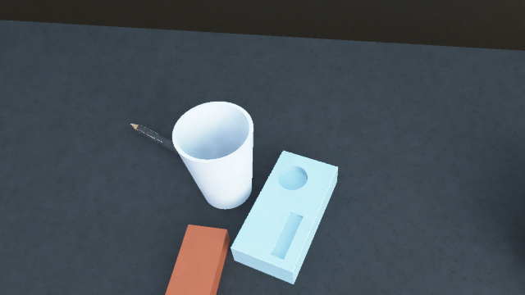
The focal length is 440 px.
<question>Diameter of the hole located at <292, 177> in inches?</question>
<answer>1 inch.</answer>
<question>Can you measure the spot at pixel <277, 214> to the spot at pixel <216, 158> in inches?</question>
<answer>3 inches.</answer>
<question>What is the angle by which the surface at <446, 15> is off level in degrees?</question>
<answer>90 deg.</answer>
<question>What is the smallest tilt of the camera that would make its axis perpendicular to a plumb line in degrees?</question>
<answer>50 deg.</answer>
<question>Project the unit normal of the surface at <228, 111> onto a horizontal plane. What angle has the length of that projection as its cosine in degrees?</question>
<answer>7 deg.</answer>
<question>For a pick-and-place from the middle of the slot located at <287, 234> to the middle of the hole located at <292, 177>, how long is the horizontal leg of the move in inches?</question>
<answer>2 inches.</answer>
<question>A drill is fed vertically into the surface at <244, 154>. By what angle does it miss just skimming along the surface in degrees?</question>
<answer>7 deg.</answer>
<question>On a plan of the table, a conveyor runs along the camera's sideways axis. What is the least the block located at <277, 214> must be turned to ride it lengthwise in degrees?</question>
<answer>65 deg.</answer>
